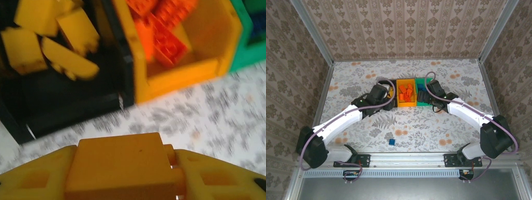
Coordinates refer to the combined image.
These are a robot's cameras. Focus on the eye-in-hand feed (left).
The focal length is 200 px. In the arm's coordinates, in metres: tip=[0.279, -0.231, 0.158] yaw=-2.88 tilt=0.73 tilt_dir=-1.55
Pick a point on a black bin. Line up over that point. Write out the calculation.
Black bin: pixel (59, 112)
Spot straight below the gripper: (126, 158)
Error right in the image ≈ -0.042 m
Error up in the image ≈ 0.033 m
Image right, in the arm's axes = (cos(yaw), sin(yaw)) = (cos(-2.88), sin(-2.88)) = (-0.966, -0.259)
Image up, in the arm's axes = (-sin(yaw), cos(yaw)) = (0.259, -0.966)
Move = error right × image right + error up × image up = -0.042 × (-0.966, -0.259) + 0.033 × (0.259, -0.966) = (0.049, -0.021) m
Target = tip + move = (0.279, -0.231) + (0.049, -0.021) = (0.328, -0.252) m
Distance to move = √(0.049² + (-0.021)²) = 0.053 m
Lined up to begin with (within 0.02 m)? 0.053 ≥ 0.02, so no
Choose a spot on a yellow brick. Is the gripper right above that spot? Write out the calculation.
Yellow brick: pixel (118, 158)
Spot straight below the gripper: (126, 158)
Error right in the image ≈ -0.007 m
Error up in the image ≈ 0.002 m
Image right, in the arm's axes = (cos(yaw), sin(yaw)) = (cos(-2.88), sin(-2.88)) = (-0.966, -0.259)
Image up, in the arm's axes = (-sin(yaw), cos(yaw)) = (0.259, -0.966)
Move = error right × image right + error up × image up = -0.007 × (-0.966, -0.259) + 0.002 × (0.259, -0.966) = (0.007, 0.000) m
Target = tip + move = (0.279, -0.231) + (0.007, 0.000) = (0.286, -0.231) m
Distance to move = √(0.007² + 0.000²) = 0.007 m
Lined up (within 0.02 m)? 0.007 < 0.02, so yes
